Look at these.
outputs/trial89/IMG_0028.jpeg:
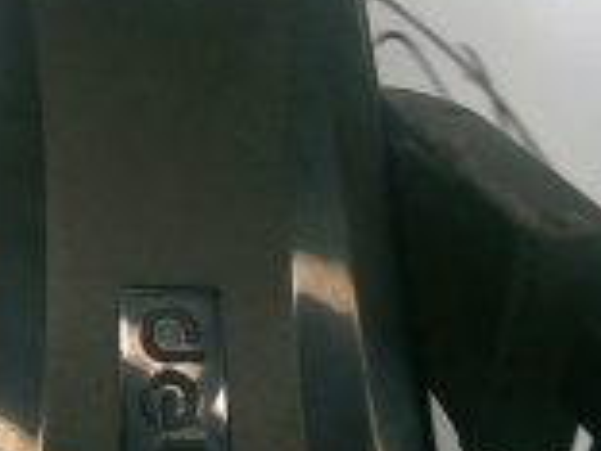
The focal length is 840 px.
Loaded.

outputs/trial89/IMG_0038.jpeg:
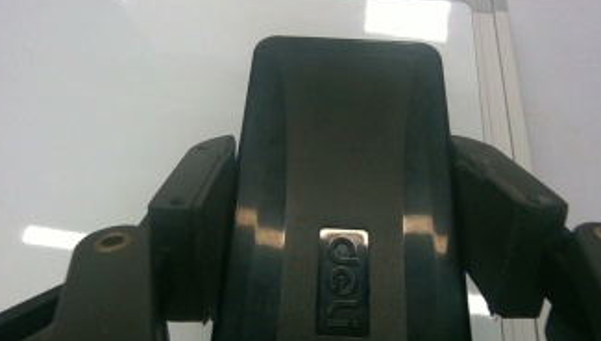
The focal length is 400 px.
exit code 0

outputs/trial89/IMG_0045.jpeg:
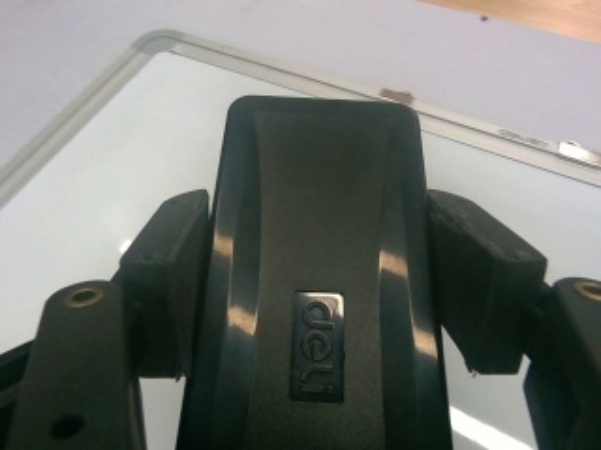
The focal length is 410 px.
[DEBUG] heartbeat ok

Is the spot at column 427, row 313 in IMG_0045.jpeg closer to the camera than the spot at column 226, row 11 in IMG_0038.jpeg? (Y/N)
Y
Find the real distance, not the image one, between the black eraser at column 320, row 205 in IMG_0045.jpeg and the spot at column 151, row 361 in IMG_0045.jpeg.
approx. 4.3 cm
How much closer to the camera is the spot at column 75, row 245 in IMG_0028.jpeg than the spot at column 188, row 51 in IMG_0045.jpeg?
16.5 cm
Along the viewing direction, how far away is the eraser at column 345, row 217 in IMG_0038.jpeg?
approx. 7.7 cm
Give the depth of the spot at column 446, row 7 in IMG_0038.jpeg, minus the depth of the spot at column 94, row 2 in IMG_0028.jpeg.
11.6 cm
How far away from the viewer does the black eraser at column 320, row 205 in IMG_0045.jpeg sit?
approx. 8.4 cm
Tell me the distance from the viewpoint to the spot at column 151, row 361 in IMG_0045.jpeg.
approx. 7.0 cm
